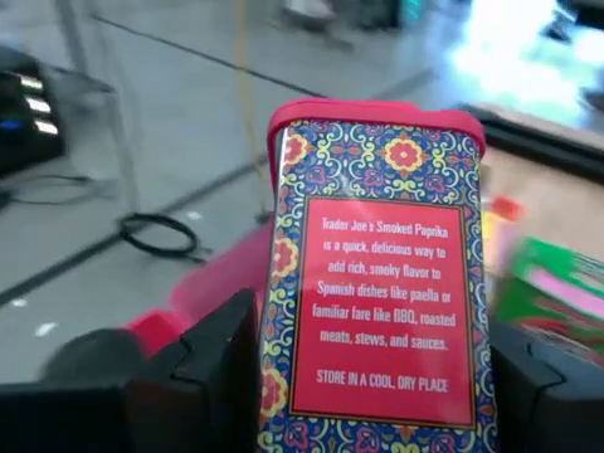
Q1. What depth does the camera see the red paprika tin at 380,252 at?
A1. roughly 2.7 inches

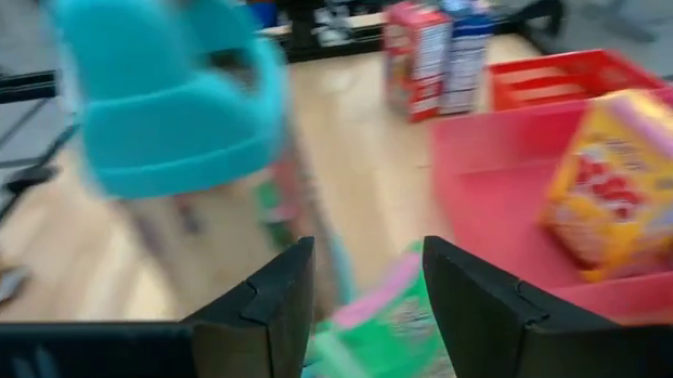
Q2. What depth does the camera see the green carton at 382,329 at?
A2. roughly 5.6 inches

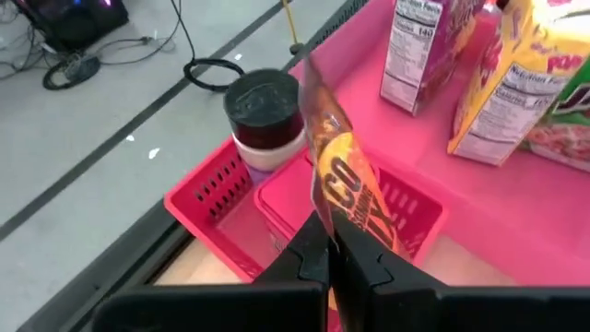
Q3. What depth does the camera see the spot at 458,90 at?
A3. roughly 11.8 inches

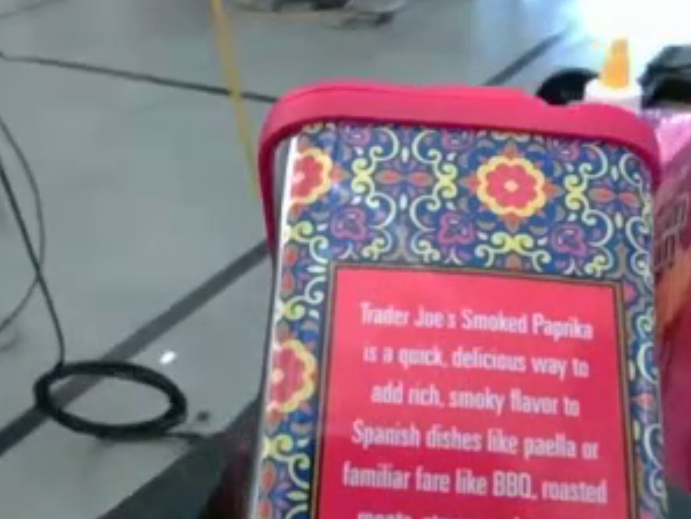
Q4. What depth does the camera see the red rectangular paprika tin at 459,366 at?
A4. roughly 2.8 inches

